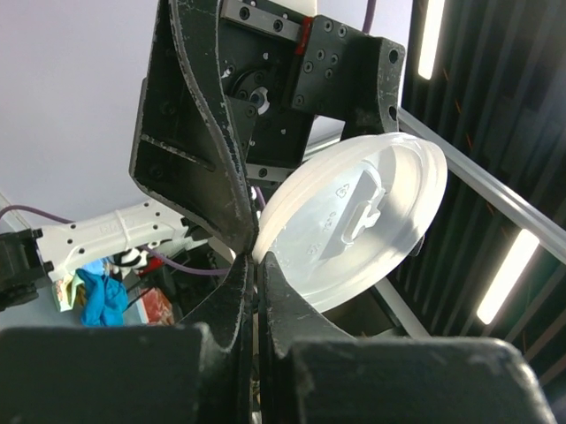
Give me the range from the camera to the spot at pixel (x=493, y=258). [feet] 9.5 ft.
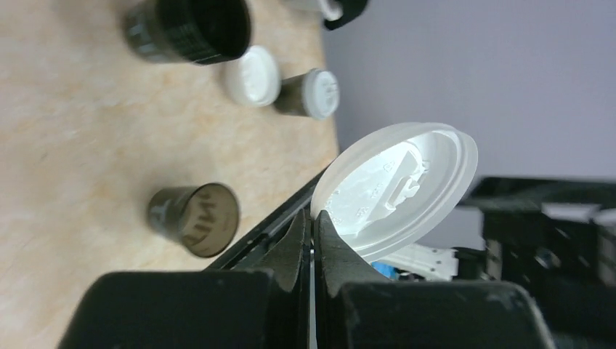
Give me the range from the camera to the spot at pixel (x=219, y=147). [feet] 1.6 ft.
